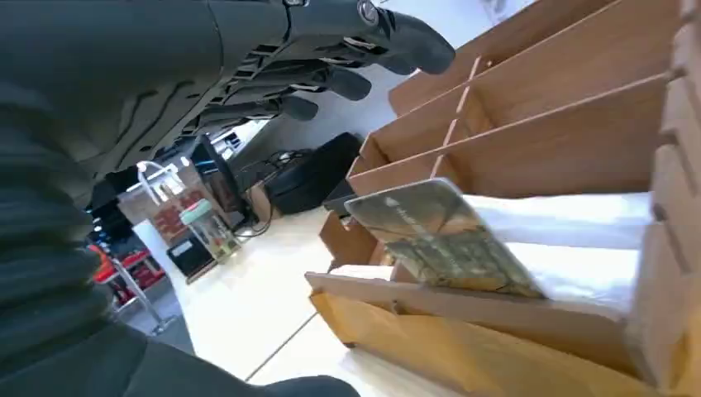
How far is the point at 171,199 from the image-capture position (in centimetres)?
132.0

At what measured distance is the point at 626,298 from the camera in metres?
0.102

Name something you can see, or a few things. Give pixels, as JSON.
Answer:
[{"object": "printed card", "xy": [438, 241]}, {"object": "box", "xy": [528, 132]}]

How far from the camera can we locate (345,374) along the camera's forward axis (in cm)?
23.5
